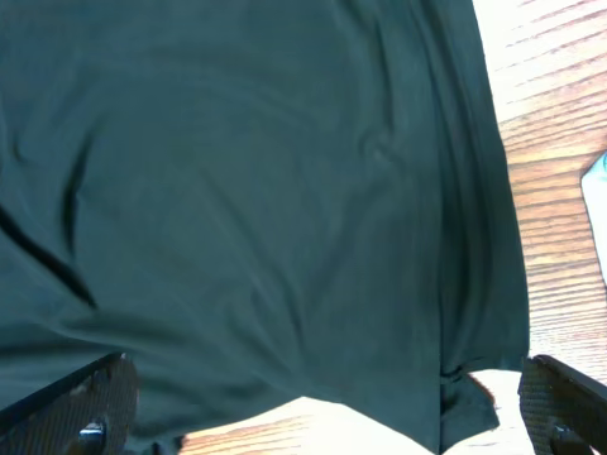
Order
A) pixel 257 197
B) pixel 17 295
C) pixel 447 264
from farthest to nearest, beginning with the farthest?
pixel 17 295 → pixel 257 197 → pixel 447 264

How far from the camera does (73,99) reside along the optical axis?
33.6 centimetres

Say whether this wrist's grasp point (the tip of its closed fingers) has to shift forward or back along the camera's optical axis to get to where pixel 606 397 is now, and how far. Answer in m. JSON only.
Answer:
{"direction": "back", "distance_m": 0.028}

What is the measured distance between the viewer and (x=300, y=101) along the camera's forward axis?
278 millimetres

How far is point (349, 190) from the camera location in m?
0.282

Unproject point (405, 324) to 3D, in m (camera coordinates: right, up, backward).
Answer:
(0.073, -0.069, -0.290)

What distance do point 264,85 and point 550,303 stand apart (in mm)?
240

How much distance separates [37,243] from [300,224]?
254 millimetres

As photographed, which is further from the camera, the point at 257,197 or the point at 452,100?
the point at 257,197

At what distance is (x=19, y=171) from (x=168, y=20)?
0.642 feet

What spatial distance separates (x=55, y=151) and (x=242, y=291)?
0.198 m

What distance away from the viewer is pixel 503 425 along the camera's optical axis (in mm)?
289

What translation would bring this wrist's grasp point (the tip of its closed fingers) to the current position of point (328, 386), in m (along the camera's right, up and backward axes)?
(0.014, -0.091, -0.230)

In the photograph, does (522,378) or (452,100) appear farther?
(452,100)

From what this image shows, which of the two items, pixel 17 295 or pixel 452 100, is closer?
pixel 452 100

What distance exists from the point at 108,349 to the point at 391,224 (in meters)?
0.283

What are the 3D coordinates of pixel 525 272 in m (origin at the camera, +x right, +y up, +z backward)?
(0.144, -0.029, -0.258)

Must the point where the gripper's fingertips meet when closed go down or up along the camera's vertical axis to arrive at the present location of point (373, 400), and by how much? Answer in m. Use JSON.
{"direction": "down", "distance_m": 0.098}

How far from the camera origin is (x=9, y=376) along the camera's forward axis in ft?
1.359

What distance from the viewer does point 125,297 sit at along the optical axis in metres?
0.368

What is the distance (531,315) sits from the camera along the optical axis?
10.38 inches

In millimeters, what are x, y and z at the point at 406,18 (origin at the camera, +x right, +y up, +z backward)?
(63, 127, -244)

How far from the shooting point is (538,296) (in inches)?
10.21

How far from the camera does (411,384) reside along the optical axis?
0.296m

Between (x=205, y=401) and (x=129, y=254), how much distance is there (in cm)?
14.5

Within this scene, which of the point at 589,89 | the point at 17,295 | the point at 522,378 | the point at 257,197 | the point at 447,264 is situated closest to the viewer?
the point at 522,378

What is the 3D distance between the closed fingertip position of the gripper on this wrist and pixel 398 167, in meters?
0.196
